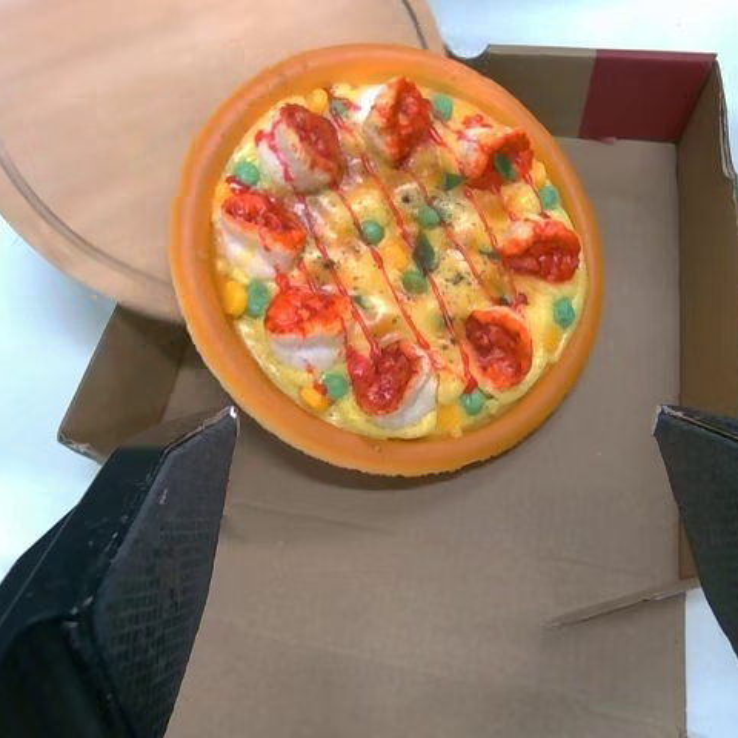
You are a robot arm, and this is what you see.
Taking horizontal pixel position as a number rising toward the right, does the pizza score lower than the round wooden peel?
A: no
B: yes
A: no
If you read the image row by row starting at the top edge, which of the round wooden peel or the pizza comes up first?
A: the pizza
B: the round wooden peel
B: the round wooden peel
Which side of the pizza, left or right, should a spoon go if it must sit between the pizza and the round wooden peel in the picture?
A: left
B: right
A: left
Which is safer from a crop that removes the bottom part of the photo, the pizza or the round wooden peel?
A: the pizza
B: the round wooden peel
B: the round wooden peel
